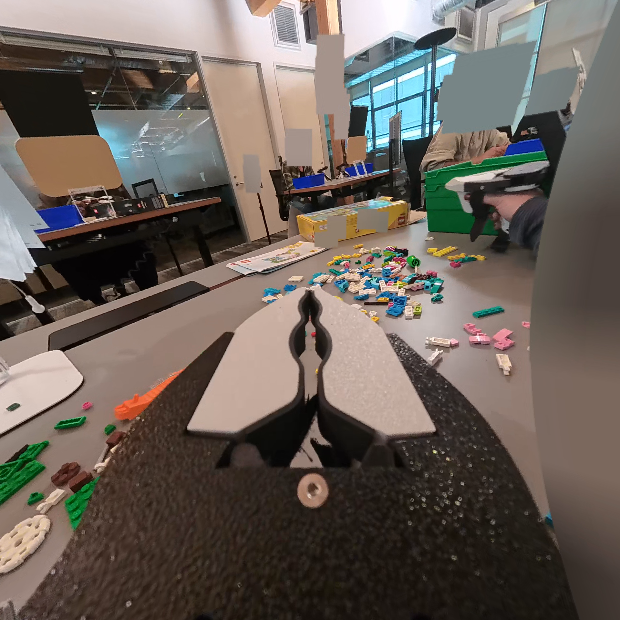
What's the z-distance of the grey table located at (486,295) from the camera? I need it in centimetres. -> 32.7cm, roughly.
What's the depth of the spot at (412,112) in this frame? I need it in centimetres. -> It's roughly 496.5cm from the lens.
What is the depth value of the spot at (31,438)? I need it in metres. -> Somewhere near 0.236m.
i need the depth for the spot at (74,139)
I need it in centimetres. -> Its depth is about 119.4cm.
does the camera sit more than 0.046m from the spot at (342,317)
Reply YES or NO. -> YES
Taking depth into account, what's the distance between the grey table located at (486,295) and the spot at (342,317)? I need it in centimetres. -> The distance is about 30.6cm.
